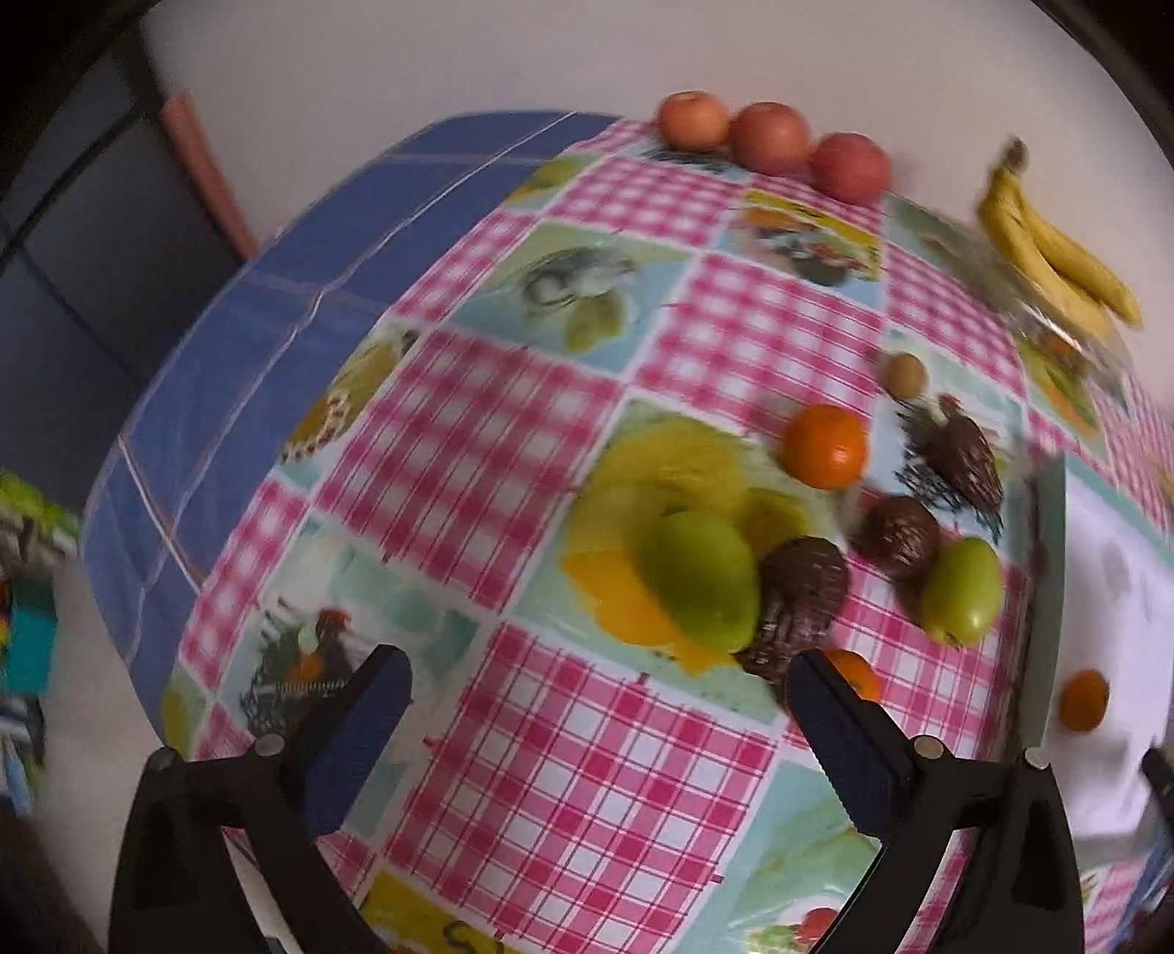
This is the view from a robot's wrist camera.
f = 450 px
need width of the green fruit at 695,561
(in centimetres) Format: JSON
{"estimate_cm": 3.6}
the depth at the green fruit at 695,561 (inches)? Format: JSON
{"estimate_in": 5.7}
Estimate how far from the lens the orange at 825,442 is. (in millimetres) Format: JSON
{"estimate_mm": 163}
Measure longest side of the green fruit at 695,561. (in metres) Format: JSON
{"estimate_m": 0.053}
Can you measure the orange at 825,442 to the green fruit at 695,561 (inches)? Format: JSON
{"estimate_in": 3.0}
